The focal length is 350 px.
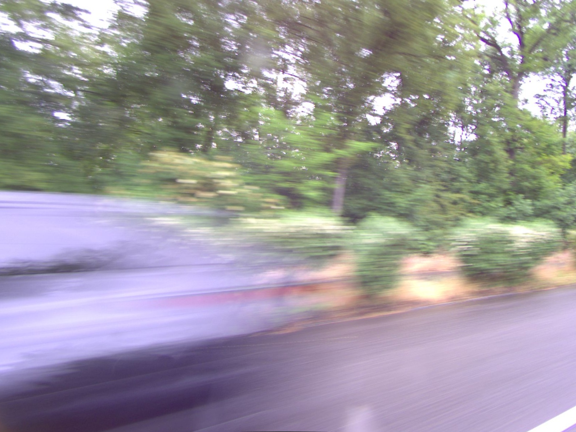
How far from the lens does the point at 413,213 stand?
15527 mm

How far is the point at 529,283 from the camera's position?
891 cm

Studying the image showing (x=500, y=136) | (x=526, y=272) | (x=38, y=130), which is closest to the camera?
(x=526, y=272)

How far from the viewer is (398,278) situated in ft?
21.0

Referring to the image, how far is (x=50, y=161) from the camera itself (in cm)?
1289

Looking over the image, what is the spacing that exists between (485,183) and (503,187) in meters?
3.18

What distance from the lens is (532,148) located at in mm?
22828

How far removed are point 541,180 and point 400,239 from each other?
20.9 metres

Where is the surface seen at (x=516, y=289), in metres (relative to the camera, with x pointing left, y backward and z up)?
(-5.48, -8.55, -1.70)

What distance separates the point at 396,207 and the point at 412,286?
8.11 metres

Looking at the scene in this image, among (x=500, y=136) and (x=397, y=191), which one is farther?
(x=500, y=136)

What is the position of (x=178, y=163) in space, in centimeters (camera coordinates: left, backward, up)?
(320, -1030, 148)

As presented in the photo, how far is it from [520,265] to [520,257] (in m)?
0.59

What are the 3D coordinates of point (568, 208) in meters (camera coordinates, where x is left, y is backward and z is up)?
(-16.75, -21.28, 0.44)

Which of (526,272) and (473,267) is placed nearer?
(473,267)

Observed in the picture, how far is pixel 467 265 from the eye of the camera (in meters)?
7.62

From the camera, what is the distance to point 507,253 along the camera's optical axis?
26.6ft

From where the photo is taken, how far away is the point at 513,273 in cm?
880

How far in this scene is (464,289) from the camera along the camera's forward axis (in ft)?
25.5

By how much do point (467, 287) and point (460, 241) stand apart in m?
1.11

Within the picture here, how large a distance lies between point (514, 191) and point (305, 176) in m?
17.0

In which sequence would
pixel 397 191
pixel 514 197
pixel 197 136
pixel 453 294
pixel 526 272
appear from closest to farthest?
pixel 453 294, pixel 526 272, pixel 197 136, pixel 397 191, pixel 514 197

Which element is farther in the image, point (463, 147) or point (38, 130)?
point (463, 147)
